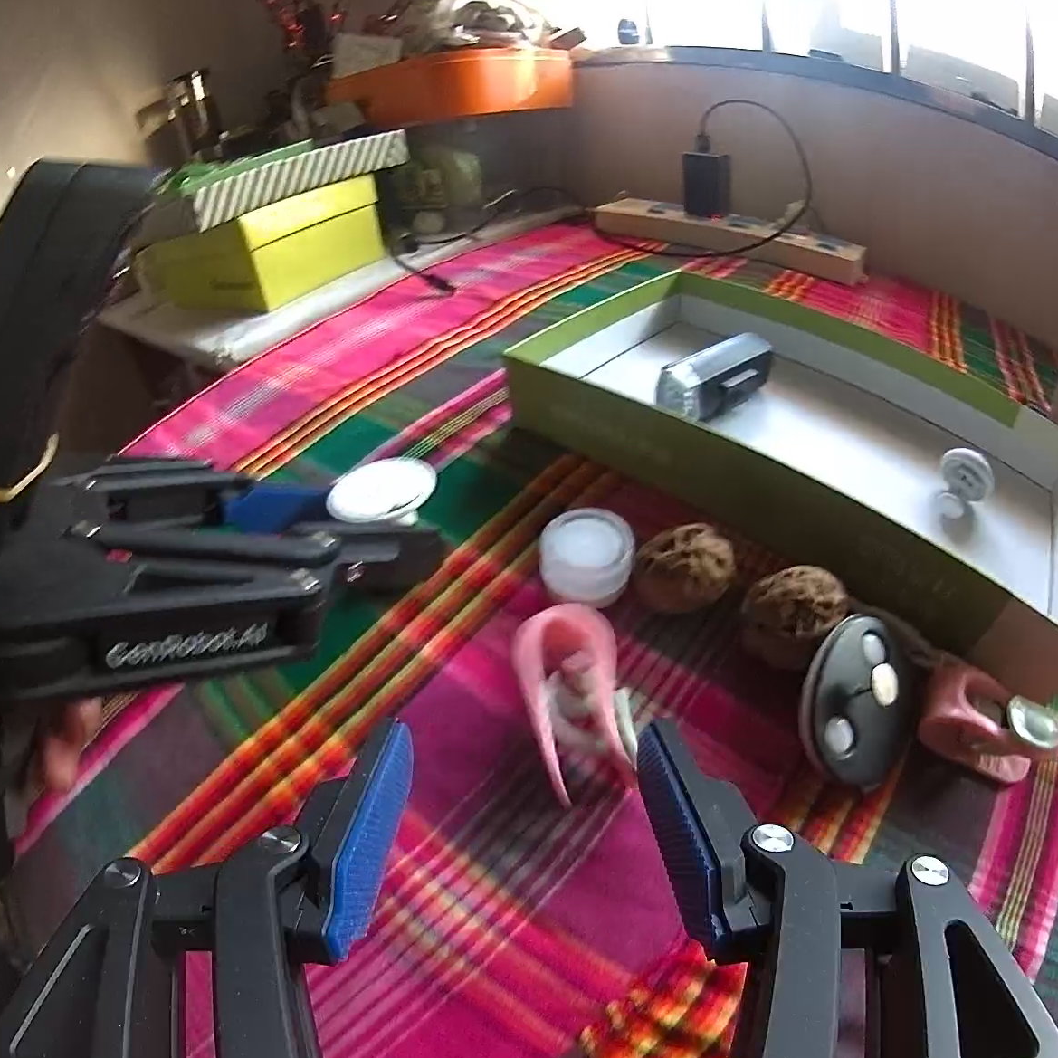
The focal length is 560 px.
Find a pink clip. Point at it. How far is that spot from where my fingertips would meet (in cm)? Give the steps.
Where the fingertips would meet: at (523, 745), depth: about 12.9 cm
Pink clip: at (566, 652), depth: about 14.0 cm
Ahead = object depth - fingertip depth = 14.0 - 12.9 = 1.1 cm
Right of the fingertips: about 1.1 cm
Down from the fingertips: about -2.1 cm
Distance = sqrt(ahead^2 + right^2 + down^2) = sqrt(1.1^2 + 1.1^2 + (-2.1)^2) = 2.6 cm
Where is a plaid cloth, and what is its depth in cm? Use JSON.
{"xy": [525, 1004], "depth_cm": 9.9}
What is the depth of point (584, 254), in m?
0.408
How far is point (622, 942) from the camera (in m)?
0.107
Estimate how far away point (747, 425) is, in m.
0.221
